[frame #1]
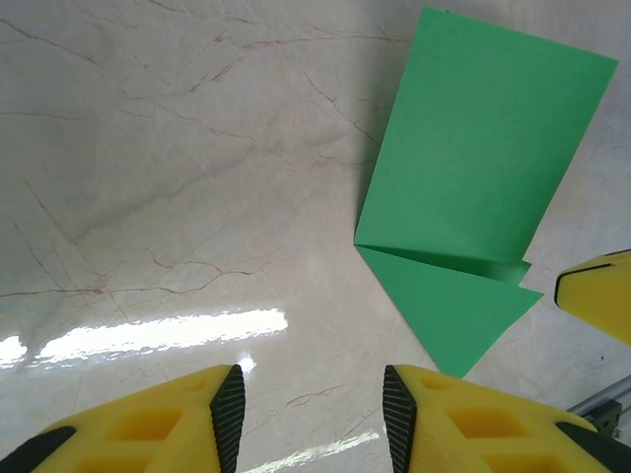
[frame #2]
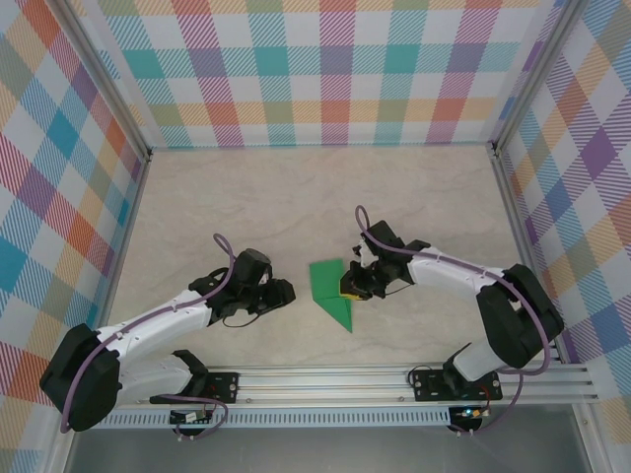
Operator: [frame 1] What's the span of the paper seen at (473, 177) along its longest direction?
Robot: 157 mm.
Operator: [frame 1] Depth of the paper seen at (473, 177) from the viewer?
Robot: 169 mm.
